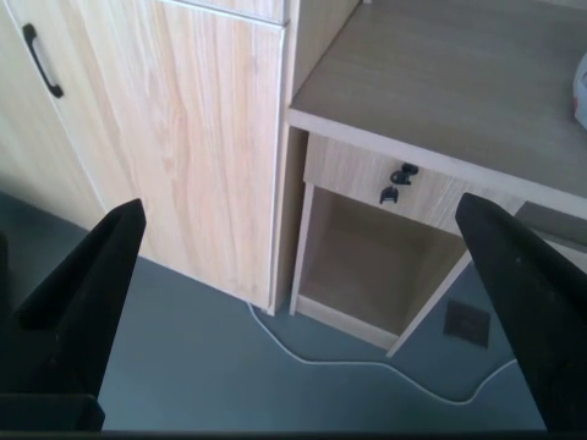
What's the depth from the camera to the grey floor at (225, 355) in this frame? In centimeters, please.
100.9 centimeters
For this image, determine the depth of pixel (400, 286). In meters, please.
1.014 meters
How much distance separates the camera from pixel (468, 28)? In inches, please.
27.0 inches
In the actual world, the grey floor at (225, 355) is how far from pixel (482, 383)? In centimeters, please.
63.7 centimeters
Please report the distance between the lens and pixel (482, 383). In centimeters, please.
103.1 centimeters
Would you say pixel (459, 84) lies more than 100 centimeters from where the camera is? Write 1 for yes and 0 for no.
0
